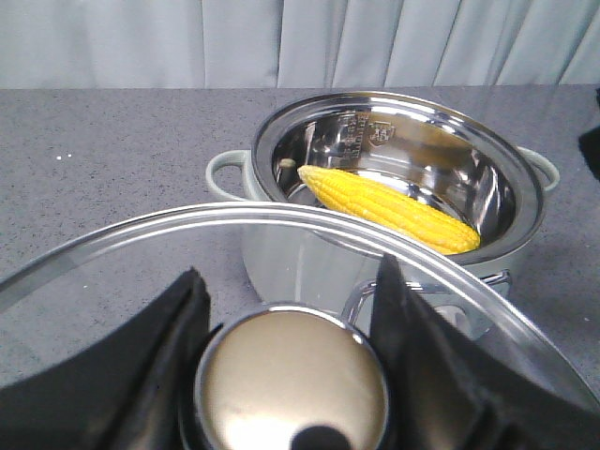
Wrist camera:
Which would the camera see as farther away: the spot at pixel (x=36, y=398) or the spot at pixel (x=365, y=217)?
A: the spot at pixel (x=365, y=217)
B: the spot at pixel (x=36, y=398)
A
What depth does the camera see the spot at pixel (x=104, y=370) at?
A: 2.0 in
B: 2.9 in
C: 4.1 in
B
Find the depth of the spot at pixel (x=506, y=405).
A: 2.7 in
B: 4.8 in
A
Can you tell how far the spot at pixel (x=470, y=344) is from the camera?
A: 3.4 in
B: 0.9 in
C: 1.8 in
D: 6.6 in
A
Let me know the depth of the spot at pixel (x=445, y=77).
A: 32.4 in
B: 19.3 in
A
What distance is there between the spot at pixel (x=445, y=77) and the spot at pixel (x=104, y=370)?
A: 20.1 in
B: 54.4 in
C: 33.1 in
C
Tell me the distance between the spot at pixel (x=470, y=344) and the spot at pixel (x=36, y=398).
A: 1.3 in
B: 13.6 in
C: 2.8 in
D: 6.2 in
C
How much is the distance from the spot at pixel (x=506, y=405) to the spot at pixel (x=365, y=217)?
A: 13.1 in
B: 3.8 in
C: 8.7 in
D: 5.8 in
A
